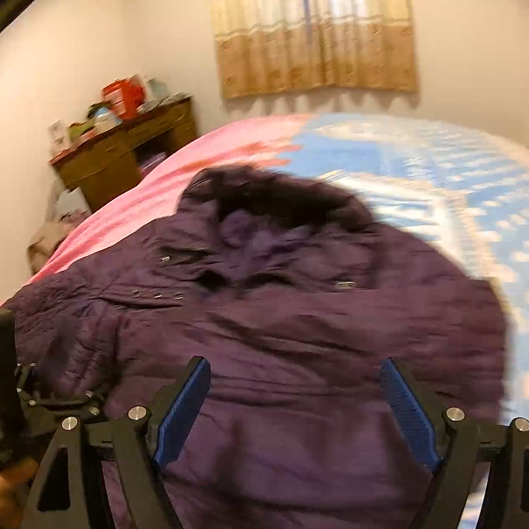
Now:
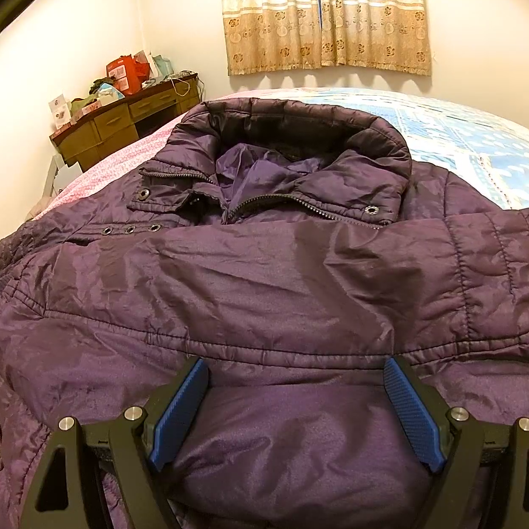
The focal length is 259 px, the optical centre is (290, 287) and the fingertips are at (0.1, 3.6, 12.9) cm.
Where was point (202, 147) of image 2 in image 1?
[208, 214]
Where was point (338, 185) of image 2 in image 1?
[321, 263]
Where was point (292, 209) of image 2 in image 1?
[286, 283]
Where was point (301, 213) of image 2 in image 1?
[293, 288]
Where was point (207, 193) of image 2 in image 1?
[218, 272]
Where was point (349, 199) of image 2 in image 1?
[330, 277]
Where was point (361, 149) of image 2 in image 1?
[340, 222]
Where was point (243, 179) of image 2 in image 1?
[245, 250]
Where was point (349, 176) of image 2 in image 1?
[329, 255]
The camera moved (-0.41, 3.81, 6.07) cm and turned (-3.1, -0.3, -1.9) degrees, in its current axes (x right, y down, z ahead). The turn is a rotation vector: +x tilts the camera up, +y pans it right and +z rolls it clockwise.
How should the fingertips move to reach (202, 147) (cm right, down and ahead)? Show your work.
Same point in image 1: (208, 214)
Lens distortion: too large to triangulate
Depth: about 22.7 cm
Right of the camera: about -9.1 cm
Down from the camera: about -14.4 cm
From the fingertips = (right, down, depth) - fingertips = (-9.1, -14.4, 22.7) - (0.1, 3.6, 12.9) = (-9.2, -18.0, 9.8) cm
Between the fingers? no
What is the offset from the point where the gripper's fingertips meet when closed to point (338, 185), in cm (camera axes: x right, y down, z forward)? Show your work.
Same point in image 1: (321, 263)
Lens distortion: too large to triangulate
Depth: about 17.1 cm
Right of the camera: about 3.4 cm
Down from the camera: about -7.3 cm
From the fingertips = (right, down, depth) - fingertips = (3.4, -7.3, 17.1) - (0.1, 3.6, 12.9) = (3.3, -10.9, 4.2) cm
Between the fingers? no
